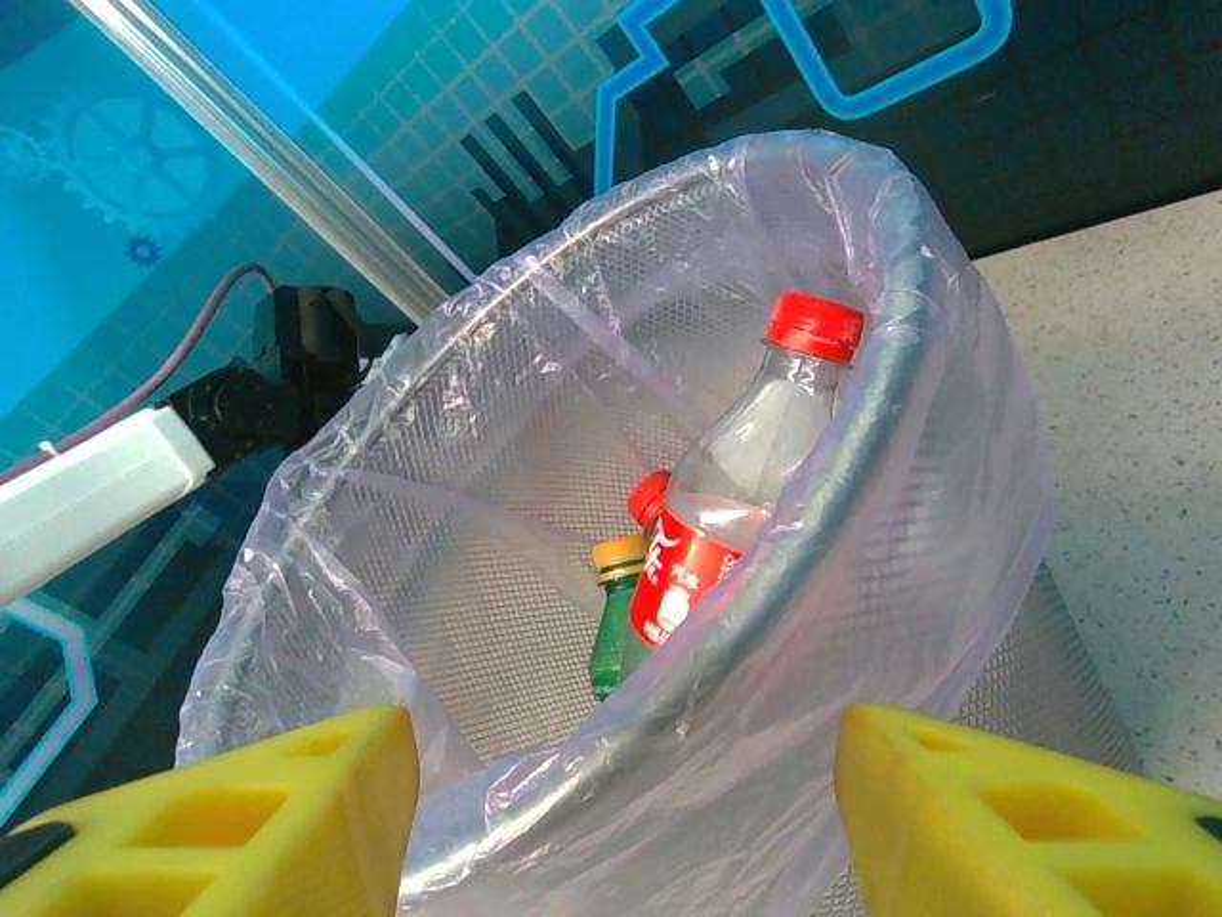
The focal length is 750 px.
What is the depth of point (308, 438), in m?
0.517
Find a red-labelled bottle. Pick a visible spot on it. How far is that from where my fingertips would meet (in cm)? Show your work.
Where the fingertips would meet: at (624, 744), depth ≈ 9.3 cm
Red-labelled bottle: at (736, 505), depth ≈ 25.1 cm
Forward = object depth − fingertip depth = 25.1 − 9.3 = 15.8 cm
Right of the fingertips ≈ 4.0 cm
Down from the fingertips ≈ -2.1 cm
Total distance = √(forward² + right² + down²) = √(15.8² + 4.0² + (-2.1)²) = 16.4 cm
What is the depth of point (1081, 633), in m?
0.356
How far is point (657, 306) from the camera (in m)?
0.317
